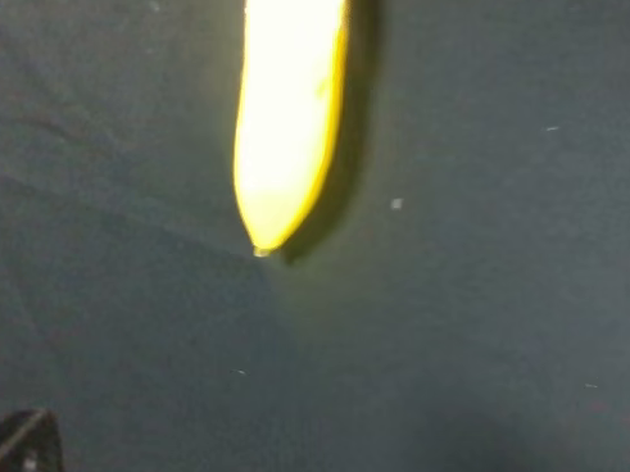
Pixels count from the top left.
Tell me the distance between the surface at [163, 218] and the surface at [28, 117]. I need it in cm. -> 6.2 centimeters.
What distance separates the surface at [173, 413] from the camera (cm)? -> 30.7 centimeters.
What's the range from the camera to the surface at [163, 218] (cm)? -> 29.9 centimeters.
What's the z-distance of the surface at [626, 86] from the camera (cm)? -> 29.2 centimeters.
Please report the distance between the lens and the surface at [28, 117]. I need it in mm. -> 296 millimeters.
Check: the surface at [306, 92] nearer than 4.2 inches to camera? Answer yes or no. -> No.
